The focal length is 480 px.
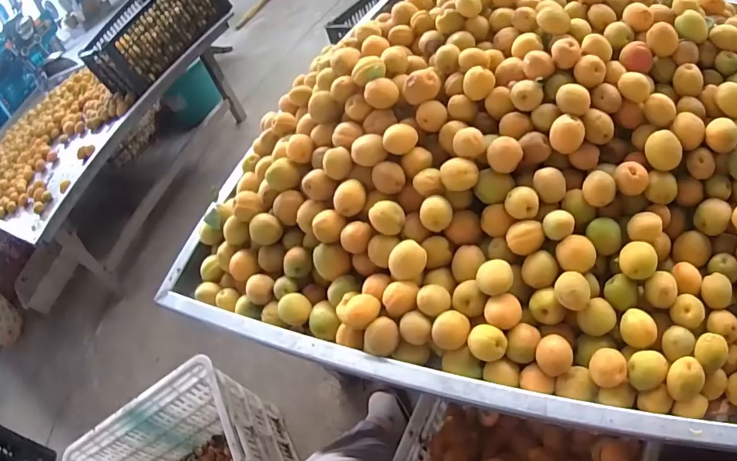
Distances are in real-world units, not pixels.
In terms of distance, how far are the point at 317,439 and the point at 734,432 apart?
833mm

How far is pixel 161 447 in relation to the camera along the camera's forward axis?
3.122 feet

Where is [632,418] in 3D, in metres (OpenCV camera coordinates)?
(0.252, 0.186, 0.388)

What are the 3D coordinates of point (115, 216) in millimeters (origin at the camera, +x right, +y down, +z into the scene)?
(-977, -67, 1629)

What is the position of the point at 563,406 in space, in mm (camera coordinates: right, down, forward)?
(189, 177, 422)

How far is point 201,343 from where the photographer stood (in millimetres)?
1188

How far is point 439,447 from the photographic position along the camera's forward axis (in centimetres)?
66.7

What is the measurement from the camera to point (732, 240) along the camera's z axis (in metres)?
0.447

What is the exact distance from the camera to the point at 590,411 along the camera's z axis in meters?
0.408

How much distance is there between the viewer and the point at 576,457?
2.001ft

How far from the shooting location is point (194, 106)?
1766 mm

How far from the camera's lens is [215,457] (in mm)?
981

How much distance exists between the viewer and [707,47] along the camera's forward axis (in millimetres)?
490
